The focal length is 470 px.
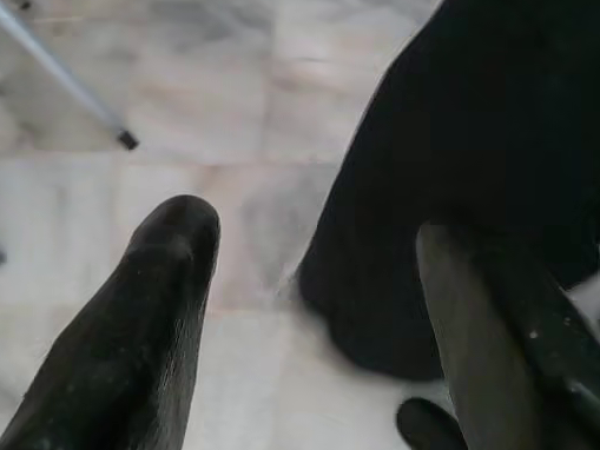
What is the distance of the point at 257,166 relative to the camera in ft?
2.63

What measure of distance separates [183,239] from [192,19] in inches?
36.02

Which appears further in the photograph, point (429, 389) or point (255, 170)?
point (255, 170)

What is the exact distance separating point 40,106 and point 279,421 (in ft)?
2.35

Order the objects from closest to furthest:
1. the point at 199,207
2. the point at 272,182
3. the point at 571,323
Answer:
the point at 571,323, the point at 199,207, the point at 272,182

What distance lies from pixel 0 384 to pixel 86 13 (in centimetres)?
71.5

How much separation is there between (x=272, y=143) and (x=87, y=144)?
0.34 metres

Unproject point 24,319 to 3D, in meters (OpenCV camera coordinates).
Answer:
(-0.469, 0.161, 0.780)

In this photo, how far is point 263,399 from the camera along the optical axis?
688mm

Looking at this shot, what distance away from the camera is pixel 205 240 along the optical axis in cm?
9.1

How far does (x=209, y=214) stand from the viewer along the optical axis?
0.10m

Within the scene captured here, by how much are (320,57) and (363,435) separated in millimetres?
621

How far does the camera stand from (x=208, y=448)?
26.85 inches

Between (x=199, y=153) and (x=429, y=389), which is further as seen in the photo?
(x=199, y=153)

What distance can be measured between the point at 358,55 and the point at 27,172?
25.29 inches

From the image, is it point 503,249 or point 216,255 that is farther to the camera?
point 216,255

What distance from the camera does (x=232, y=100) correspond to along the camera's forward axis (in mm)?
834

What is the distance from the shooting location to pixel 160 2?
89.9 centimetres

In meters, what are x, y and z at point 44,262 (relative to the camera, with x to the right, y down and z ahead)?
(-0.444, 0.065, 0.797)

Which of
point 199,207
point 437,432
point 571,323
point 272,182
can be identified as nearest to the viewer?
point 571,323

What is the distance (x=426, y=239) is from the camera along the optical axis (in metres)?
0.10

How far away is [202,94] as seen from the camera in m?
0.84

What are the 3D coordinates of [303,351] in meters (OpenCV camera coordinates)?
(0.005, 0.186, 0.701)
